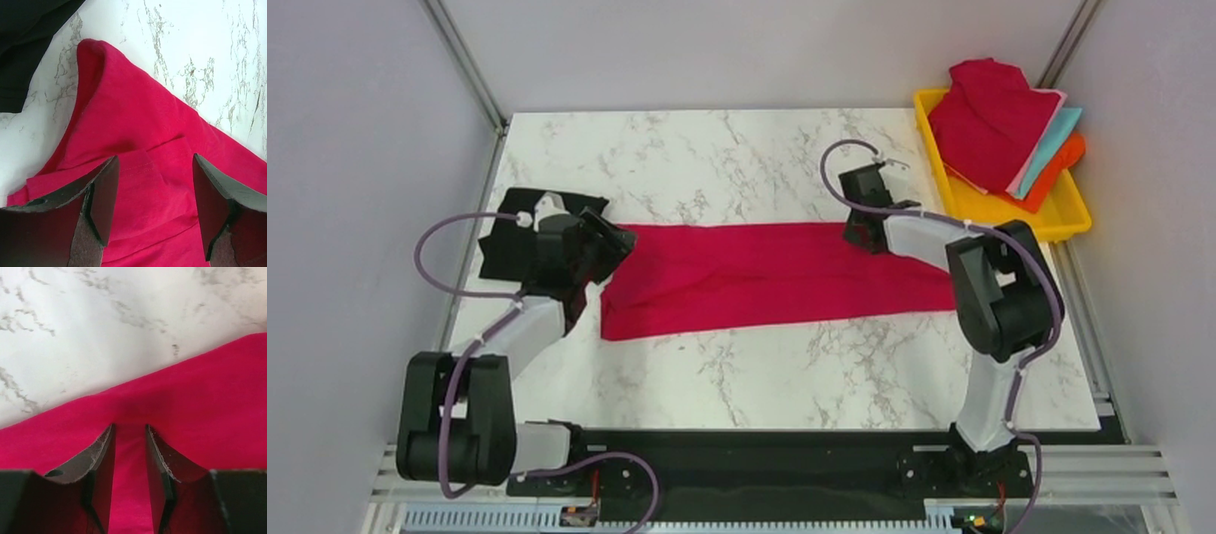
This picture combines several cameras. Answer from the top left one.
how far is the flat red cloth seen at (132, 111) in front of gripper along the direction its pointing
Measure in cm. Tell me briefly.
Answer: Close to 7.5 cm.
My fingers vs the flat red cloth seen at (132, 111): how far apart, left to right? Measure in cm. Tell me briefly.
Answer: 2.3 cm left.
